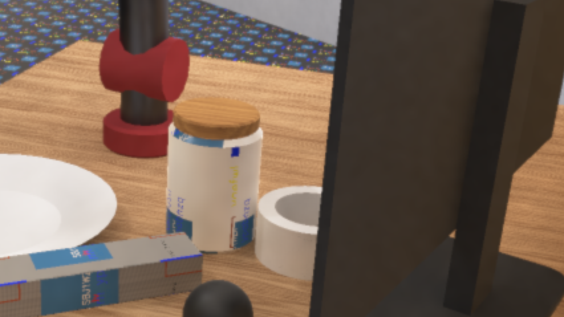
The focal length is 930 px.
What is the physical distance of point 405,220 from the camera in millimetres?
668

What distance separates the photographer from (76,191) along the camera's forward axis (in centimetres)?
96.4

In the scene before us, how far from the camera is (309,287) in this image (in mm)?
844

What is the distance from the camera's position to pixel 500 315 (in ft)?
2.643

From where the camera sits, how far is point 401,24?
1.860 feet

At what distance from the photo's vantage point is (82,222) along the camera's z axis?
903mm

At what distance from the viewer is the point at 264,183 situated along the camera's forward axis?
1.054m

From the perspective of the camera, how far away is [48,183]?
0.983 meters

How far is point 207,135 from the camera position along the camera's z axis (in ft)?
2.755
